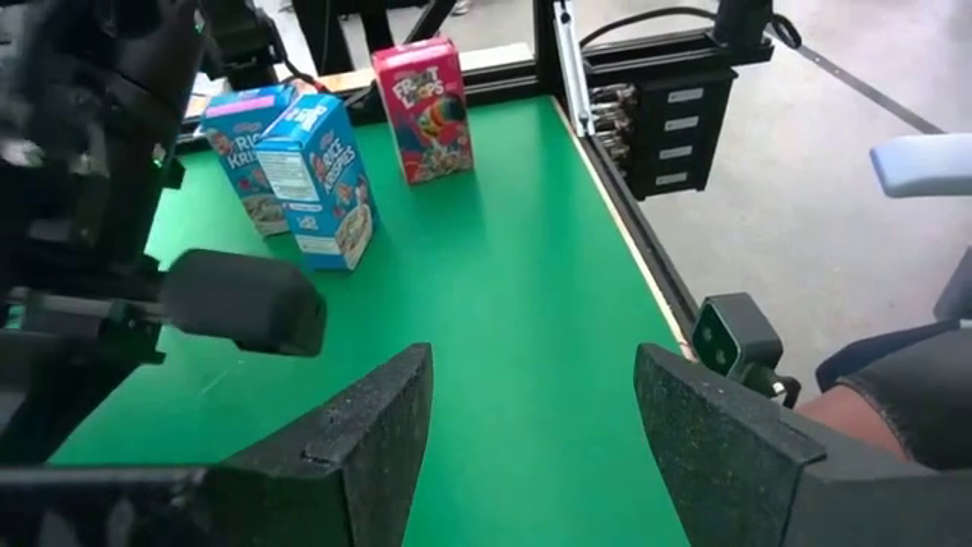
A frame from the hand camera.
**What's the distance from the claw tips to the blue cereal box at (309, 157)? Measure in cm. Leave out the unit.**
29.1

